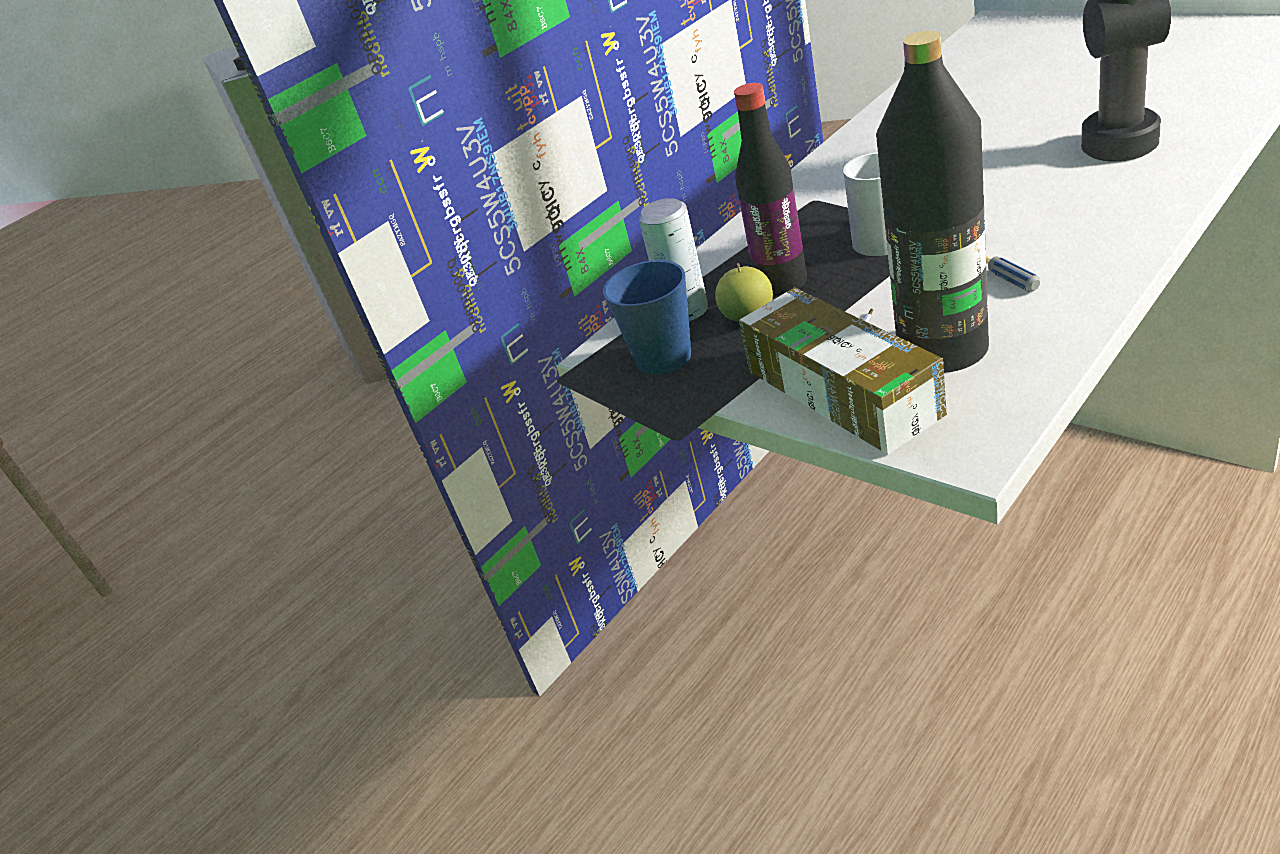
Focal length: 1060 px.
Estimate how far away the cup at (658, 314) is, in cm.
115.5
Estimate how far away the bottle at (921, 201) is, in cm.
90.1
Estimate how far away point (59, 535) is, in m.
2.30
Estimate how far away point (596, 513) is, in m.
1.88
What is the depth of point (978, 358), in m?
1.02
